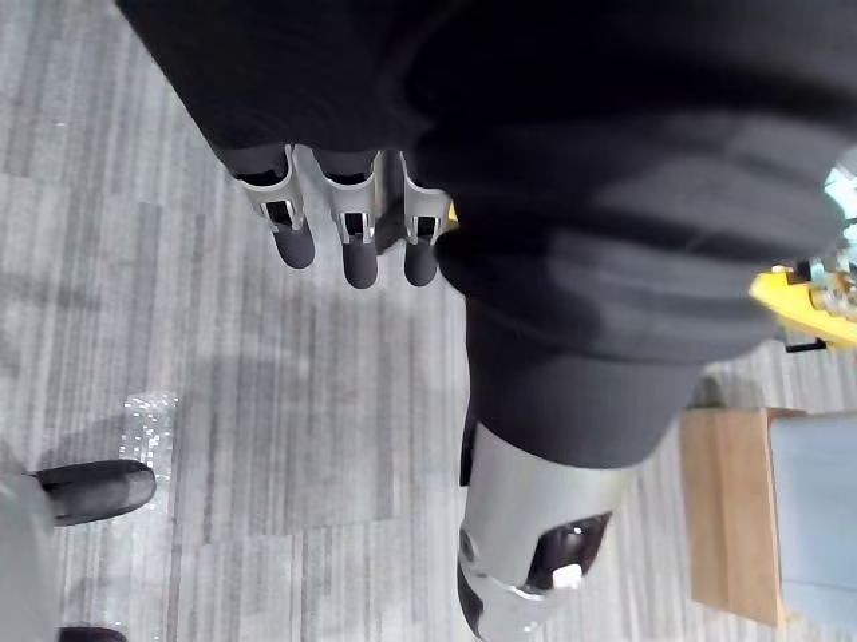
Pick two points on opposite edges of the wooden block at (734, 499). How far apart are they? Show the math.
Actual span: about 52.1 cm
Endpoints: (726, 610), (742, 409)
Span in the image = sqrt((742 - 726)^2 + (610 - 409)^2) = 202 px
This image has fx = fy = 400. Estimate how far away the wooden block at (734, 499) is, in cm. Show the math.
Distance from the camera = focal length * actual span / span in the image = 400 * 52.1 / 202 = 103.2 cm
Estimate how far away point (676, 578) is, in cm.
108.2
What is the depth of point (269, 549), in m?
0.56
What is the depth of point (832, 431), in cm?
90.6
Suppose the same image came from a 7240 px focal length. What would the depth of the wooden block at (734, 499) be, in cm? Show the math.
Distance from the camera = focal length * actual span / span in the image = 7240 * 52.1 / 202 = 1867.3 cm
